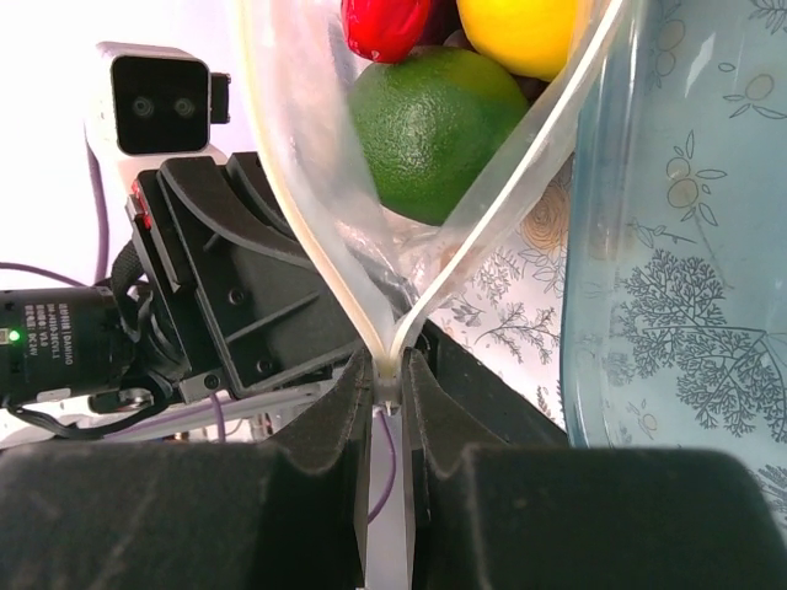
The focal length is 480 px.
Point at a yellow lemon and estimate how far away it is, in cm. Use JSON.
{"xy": [523, 33], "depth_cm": 16.4}
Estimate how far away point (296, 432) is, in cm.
8.4
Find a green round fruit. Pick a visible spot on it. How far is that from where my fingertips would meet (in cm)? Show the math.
Where the fingertips would meet: pixel (389, 362), depth ≈ 14.9 cm
Green round fruit: pixel (435, 113), depth ≈ 17.3 cm
Ahead = object depth - fingertip depth = 17.3 - 14.9 = 2.4 cm
Right of the fingertips ≈ 1.6 cm
Down from the fingertips ≈ -8.6 cm
Straight-line distance = sqrt(ahead^2 + right^2 + down^2) = sqrt(2.4^2 + 1.6^2 + (-8.6)^2) = 9.1 cm
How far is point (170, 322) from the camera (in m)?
0.20
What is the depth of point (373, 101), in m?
0.18
